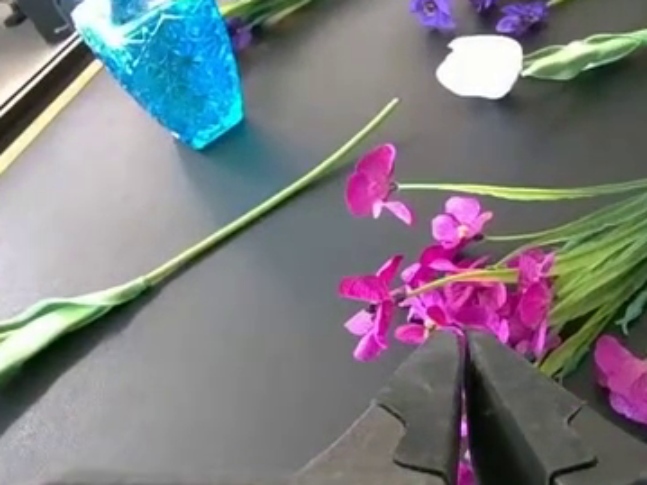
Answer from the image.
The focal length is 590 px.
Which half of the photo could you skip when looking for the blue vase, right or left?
Right.

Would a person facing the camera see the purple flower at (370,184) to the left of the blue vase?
Yes.

